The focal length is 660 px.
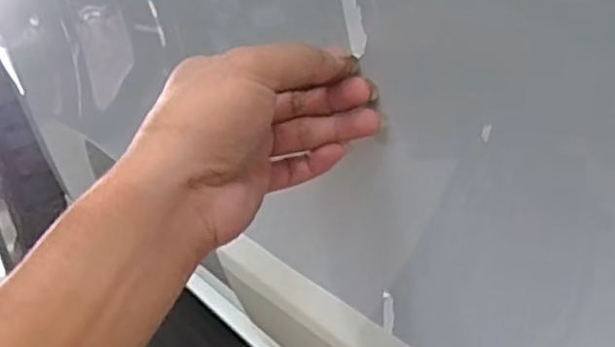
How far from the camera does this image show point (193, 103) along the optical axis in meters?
0.285

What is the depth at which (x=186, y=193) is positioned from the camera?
0.932 ft

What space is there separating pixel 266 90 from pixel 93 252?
3.94 inches

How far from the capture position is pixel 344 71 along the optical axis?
0.345 m

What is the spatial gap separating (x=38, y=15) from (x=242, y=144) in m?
1.053

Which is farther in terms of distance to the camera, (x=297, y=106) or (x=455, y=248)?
(x=455, y=248)

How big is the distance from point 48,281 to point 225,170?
0.082 meters

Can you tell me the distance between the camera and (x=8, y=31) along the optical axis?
1.193 metres

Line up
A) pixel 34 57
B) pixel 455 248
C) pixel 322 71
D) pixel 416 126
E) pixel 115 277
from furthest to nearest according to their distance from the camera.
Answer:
pixel 416 126 > pixel 34 57 > pixel 455 248 > pixel 322 71 > pixel 115 277

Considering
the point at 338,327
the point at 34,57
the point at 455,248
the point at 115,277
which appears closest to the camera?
the point at 115,277

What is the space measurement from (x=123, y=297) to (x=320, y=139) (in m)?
0.137

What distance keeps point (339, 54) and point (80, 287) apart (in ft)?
0.543

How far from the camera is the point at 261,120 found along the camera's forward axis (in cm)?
30.1

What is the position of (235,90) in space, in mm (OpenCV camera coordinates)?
(-31, -36, 290)

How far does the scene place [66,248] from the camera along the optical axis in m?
0.272

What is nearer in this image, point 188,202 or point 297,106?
point 188,202

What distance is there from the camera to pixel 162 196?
0.912ft

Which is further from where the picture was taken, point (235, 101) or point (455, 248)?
point (455, 248)

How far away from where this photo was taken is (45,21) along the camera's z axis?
1220 mm

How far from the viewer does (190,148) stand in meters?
0.281

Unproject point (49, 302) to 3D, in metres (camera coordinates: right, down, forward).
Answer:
(-0.099, 0.049, 0.262)

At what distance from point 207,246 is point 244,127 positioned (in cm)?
5.5

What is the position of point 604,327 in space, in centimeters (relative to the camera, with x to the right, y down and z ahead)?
(30.2, 15.7, 65.1)
